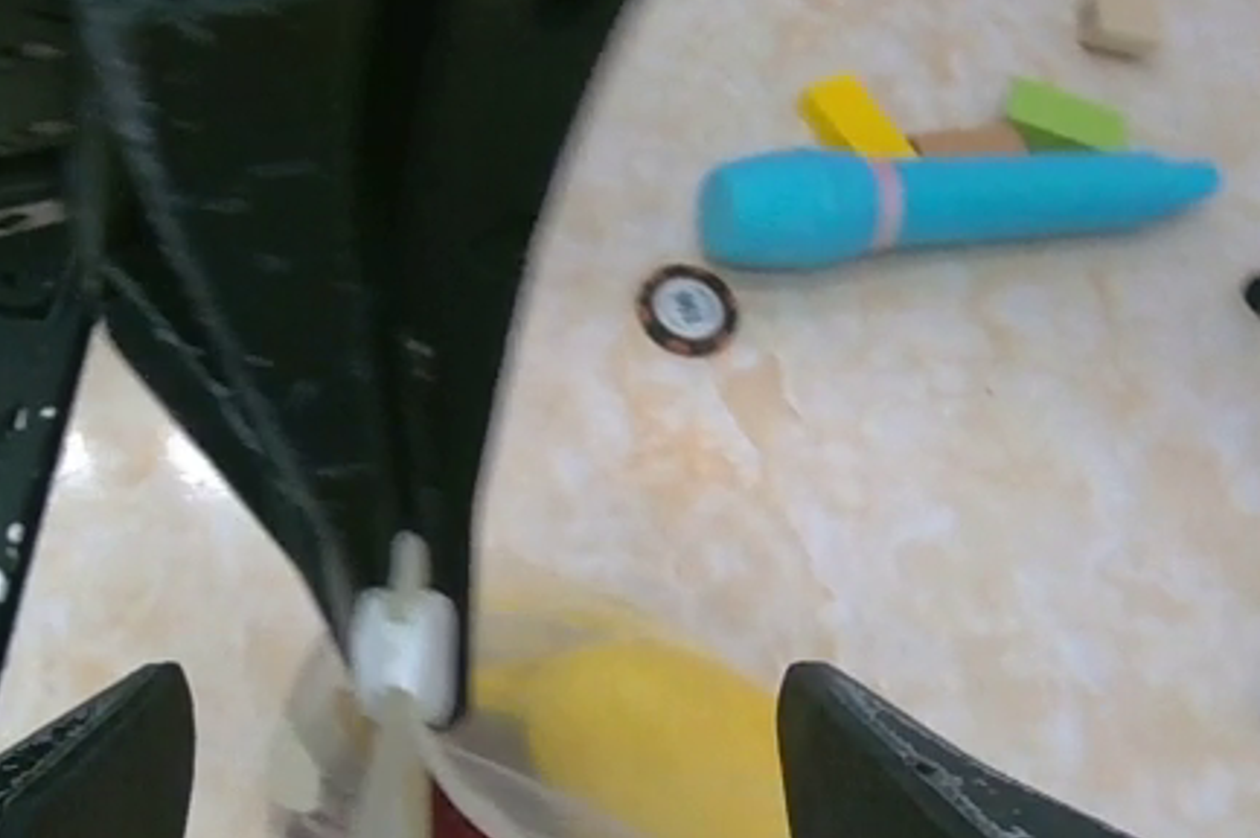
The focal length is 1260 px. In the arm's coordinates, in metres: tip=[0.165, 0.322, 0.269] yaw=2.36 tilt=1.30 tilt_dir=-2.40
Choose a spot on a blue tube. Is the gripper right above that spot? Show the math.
Blue tube: pixel (804, 210)
Going straight down, the gripper lands at: (466, 730)
Error right in the picture ≈ 0.153 m
Error up in the picture ≈ 0.256 m
Picture right, in the arm's axes = (cos(yaw), sin(yaw)) = (cos(2.36), sin(2.36)) = (-0.710, 0.704)
Picture up, in the arm's axes = (-sin(yaw), cos(yaw)) = (-0.704, -0.710)
Move = error right × picture right + error up × picture up = 0.153 × (-0.710, 0.704) + 0.256 × (-0.704, -0.710) = (-0.289, -0.074) m
Target = tip + move = (0.165, 0.322) + (-0.289, -0.074) = (-0.124, 0.248) m
Distance to move = √((-0.289)² + (-0.074)²) = 0.298 m
Lined up (within 0.02 m)? 0.298 ≥ 0.02, so no
